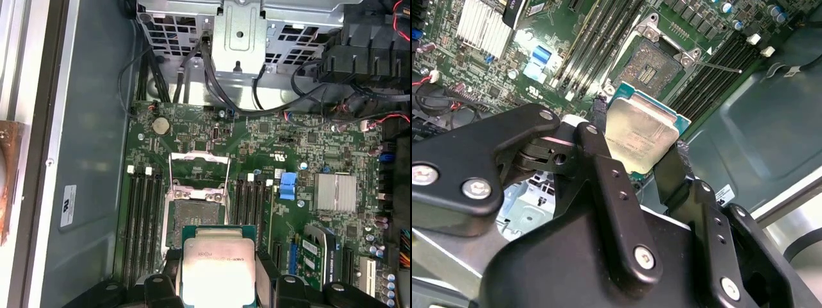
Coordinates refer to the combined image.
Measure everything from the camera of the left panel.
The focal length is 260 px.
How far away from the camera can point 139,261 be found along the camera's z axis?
29.0 cm

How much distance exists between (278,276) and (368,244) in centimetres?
24.2

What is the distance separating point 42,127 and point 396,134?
338mm

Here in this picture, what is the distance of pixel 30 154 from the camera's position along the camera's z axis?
15.2cm

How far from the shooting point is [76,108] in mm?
190

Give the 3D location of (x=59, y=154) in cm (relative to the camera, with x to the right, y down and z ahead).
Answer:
(-8.8, -0.1, 15.4)

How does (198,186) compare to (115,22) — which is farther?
(198,186)

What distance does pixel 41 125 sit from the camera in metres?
0.154

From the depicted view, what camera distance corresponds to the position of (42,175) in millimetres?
151

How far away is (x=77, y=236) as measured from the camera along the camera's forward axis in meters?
0.207

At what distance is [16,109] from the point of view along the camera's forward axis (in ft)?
1.089

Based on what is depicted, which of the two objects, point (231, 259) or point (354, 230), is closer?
point (231, 259)

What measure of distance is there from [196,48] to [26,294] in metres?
0.269

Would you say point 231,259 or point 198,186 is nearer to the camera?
point 231,259

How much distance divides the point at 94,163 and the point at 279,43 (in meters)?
0.225

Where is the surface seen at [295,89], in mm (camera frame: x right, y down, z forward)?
(107, -78, 296)

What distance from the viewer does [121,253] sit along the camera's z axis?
0.293 metres
